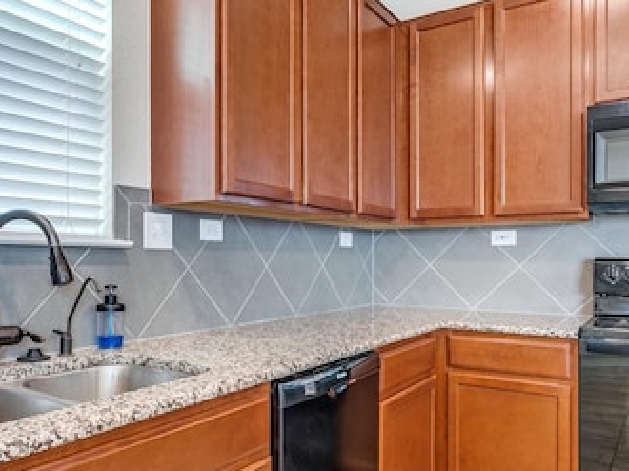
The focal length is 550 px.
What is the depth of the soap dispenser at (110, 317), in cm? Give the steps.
Endpoints: (110, 284), (110, 350)
True size ≈ 20.0 cm
Apparent size = 350 − 284 = 66 px
Distance from the camera = focal length × true size / apparent size = 550 × 20.0 / 66 = 166.7 cm
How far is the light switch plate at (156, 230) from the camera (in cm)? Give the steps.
Endpoints: (157, 211), (157, 250)
True size ≈ 13.3 cm
Apparent size = 250 − 211 = 39 px
Distance from the camera = focal length × true size / apparent size = 550 × 13.3 / 39 = 187.6 cm
